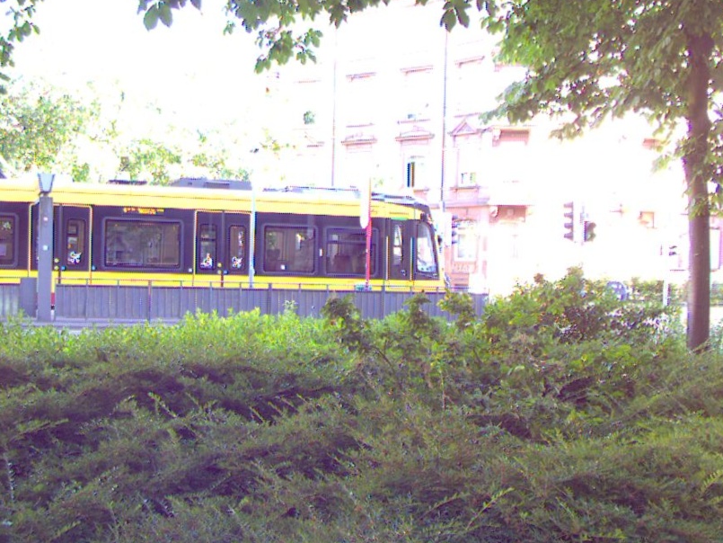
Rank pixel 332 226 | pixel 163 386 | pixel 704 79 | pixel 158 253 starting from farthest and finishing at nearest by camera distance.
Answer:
pixel 332 226
pixel 158 253
pixel 704 79
pixel 163 386

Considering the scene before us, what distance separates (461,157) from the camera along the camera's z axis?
4793cm

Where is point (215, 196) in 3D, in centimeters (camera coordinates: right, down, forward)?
(-376, -185, 2233)

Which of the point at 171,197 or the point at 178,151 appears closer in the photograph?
the point at 171,197

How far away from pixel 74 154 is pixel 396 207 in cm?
1565

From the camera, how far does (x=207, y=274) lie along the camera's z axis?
2224cm

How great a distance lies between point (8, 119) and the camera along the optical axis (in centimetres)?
3450

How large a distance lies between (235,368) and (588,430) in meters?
2.12

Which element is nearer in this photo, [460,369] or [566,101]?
[460,369]

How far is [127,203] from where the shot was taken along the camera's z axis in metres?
21.4

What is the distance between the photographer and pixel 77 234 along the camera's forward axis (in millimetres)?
23221

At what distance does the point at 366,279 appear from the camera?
22.0 m

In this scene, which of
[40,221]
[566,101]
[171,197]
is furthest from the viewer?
[171,197]

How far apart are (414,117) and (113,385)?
149ft

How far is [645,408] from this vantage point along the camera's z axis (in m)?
6.00

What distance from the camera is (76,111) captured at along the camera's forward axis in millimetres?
32773

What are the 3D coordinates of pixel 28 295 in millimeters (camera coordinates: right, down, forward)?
(-7272, 493, 18428)

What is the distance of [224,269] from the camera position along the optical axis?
2242 cm

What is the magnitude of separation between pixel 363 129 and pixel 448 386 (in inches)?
1804

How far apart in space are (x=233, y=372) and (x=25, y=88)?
33239mm

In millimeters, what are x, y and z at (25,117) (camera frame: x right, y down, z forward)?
(-13802, -6154, 34751)

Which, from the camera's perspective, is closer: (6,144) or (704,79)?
(704,79)

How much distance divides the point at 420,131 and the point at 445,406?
45.0 m
